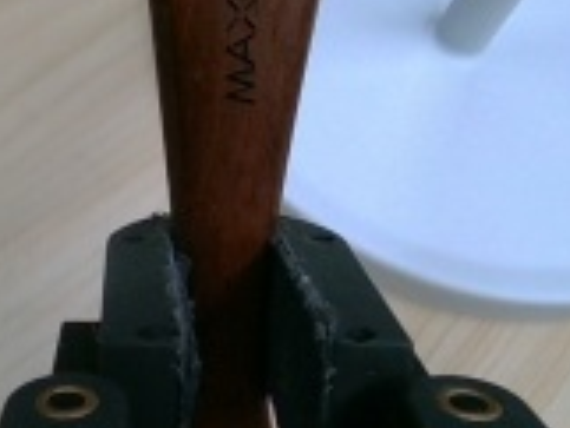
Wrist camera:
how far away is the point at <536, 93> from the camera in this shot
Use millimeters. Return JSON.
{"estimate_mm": 283}
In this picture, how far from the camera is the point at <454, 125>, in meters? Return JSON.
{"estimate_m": 0.264}
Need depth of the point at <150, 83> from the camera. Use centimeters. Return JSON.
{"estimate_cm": 25.1}
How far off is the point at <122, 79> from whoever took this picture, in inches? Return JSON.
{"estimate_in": 9.8}
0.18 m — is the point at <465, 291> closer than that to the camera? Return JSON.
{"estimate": false}
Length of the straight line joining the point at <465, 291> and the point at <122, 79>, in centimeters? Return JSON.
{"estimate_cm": 12.5}
